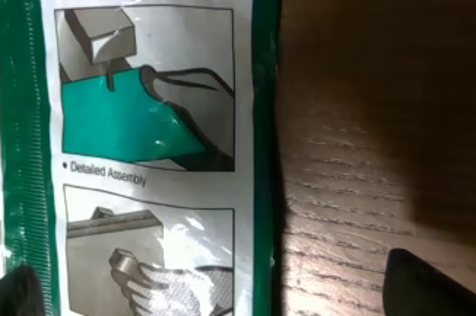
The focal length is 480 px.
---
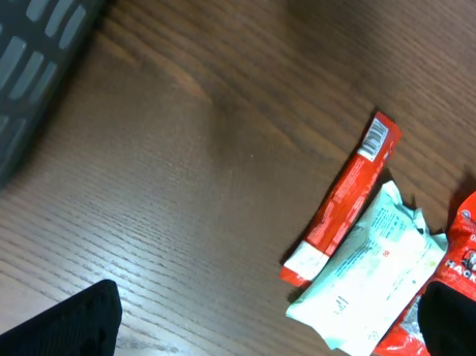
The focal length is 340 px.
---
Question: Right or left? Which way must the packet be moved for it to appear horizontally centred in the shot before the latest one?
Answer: Right.

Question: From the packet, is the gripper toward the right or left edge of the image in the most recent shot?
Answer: Left.

